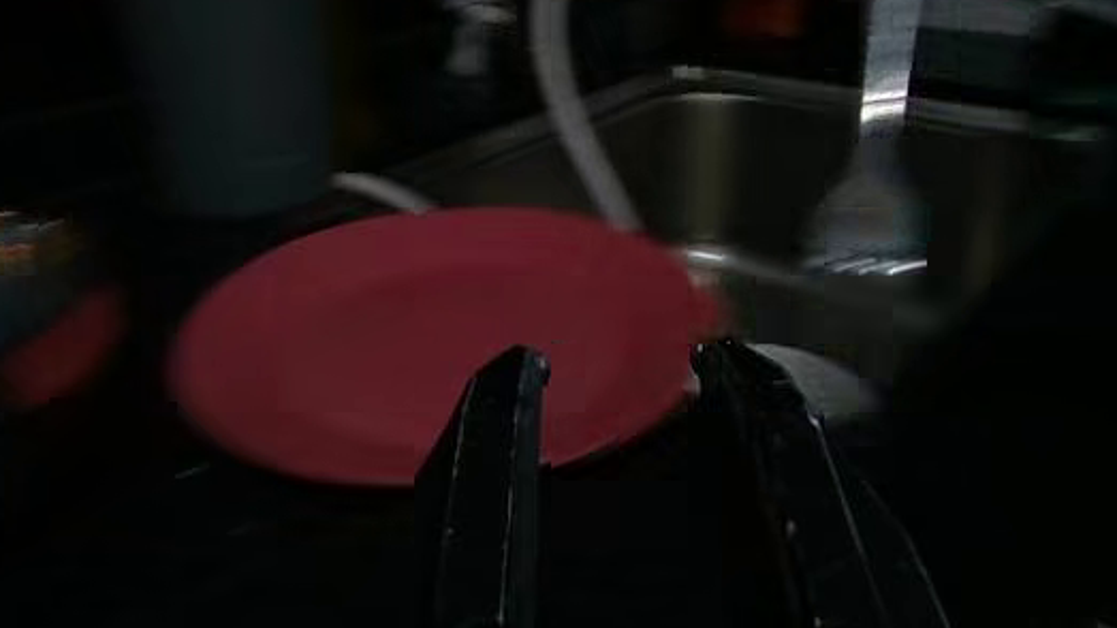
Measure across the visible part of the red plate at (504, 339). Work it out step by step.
True size ≈ 21.6 cm
Edge pixels: (172, 370), (712, 321)
Apparent size = √((712 − 172)² + (370 − 321)²) = 542 px
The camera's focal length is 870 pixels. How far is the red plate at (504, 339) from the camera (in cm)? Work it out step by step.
Distance = focal length × true size ÷ apparent size = 870 × 21.6 ÷ 542 = 34.7 cm
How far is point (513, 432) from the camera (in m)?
0.09
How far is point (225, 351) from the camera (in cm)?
35.5
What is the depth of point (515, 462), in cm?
8.4
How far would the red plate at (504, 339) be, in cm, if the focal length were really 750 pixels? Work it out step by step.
Distance = focal length × true size ÷ apparent size = 750 × 21.6 ÷ 542 = 29.9 cm
